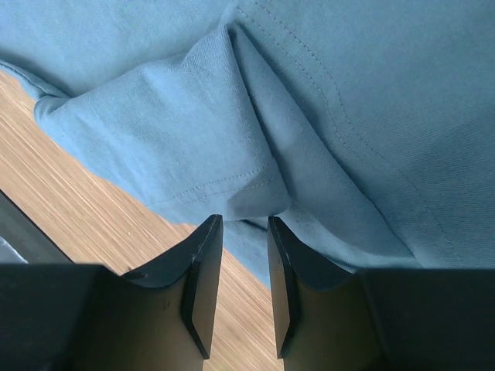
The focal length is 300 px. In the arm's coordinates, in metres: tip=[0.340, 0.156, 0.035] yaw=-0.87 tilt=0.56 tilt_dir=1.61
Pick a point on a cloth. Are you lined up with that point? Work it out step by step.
Cloth: pixel (337, 117)
Where the gripper would land: (248, 215)
Offset right in the image ≈ 0.033 m
Offset up in the image ≈ 0.052 m
Image right, in the arm's axes = (cos(yaw), sin(yaw)) = (cos(-0.87), sin(-0.87)) = (0.645, -0.764)
Image up, in the arm's axes = (-sin(yaw), cos(yaw)) = (0.764, 0.645)
Move = offset right × image right + offset up × image up = 0.033 × (0.645, -0.764) + 0.052 × (0.764, 0.645) = (0.061, 0.008) m
Target = tip + move = (0.340, 0.156) + (0.061, 0.008) = (0.401, 0.164) m
Distance to move = √(0.061² + 0.008²) = 0.062 m
Lined up (within 0.02 m)? 0.062 ≥ 0.02, so no
